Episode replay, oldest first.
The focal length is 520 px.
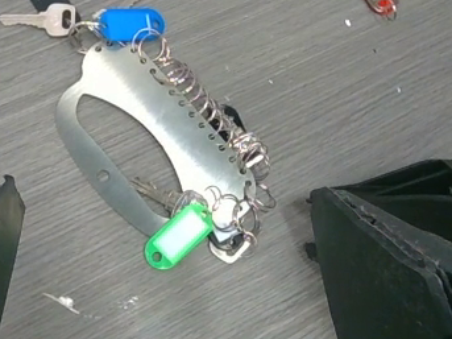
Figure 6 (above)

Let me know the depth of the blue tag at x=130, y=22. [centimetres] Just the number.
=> 34.1
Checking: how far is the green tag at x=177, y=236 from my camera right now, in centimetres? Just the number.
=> 31.7
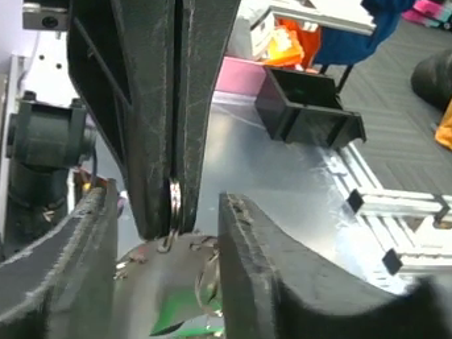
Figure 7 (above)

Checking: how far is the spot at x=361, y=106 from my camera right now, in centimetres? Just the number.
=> 301.2
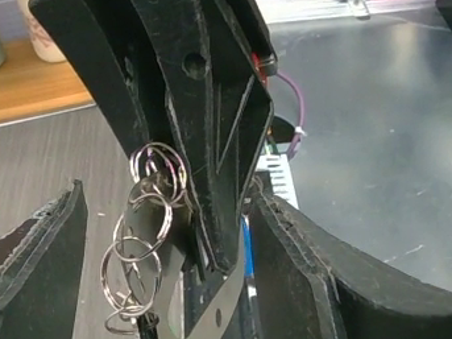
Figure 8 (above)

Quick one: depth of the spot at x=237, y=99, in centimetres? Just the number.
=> 21.3
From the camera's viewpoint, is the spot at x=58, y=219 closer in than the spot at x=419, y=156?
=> yes
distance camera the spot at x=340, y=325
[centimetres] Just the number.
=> 7.5
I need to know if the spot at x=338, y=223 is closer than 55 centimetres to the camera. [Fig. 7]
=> no
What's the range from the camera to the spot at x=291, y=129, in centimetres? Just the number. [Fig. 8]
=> 69.3
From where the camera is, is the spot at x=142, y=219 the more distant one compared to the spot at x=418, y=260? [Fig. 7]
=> no
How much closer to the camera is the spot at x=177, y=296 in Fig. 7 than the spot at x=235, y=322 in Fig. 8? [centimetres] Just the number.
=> 37.4
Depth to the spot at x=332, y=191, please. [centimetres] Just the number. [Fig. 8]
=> 63.1
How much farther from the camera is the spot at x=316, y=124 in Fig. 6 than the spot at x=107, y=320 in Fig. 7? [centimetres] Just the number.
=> 23.3
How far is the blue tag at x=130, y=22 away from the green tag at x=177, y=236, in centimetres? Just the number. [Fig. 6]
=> 14.6
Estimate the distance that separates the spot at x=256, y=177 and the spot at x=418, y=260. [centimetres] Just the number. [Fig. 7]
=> 24.5
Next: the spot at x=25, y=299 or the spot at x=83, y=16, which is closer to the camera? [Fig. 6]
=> spot at x=25, y=299
